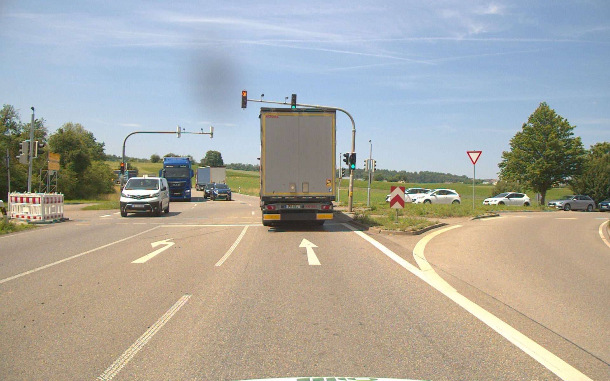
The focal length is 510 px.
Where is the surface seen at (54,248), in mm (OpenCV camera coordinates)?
(-6262, 1419, 12550)

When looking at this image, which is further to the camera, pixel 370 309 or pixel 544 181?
pixel 544 181

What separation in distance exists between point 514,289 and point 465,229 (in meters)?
11.1

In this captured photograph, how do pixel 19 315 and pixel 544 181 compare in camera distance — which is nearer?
pixel 19 315

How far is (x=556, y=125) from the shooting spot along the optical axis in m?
54.5

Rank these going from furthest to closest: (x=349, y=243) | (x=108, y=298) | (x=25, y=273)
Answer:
(x=349, y=243)
(x=25, y=273)
(x=108, y=298)

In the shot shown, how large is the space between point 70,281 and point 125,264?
1.73 m

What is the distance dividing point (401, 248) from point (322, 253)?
232cm

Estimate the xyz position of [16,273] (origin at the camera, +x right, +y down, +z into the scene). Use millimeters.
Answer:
(-5022, 1405, 8765)

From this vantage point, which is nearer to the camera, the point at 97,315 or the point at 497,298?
the point at 97,315

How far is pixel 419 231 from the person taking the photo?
54.2ft

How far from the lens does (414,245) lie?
1369cm

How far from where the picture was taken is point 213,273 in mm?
8917

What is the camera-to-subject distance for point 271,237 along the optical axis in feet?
50.0

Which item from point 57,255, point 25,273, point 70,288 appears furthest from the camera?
point 57,255

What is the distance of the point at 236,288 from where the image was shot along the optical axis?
25.3 feet

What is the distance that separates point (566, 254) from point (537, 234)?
17.4 ft

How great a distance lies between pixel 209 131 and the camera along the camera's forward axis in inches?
1669

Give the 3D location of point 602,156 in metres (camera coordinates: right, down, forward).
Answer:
(37.71, -3.79, 66.05)

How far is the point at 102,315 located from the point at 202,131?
37.1 metres

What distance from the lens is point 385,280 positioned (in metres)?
8.69

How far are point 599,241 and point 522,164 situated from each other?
135 ft

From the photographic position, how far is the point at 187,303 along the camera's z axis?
6669 mm
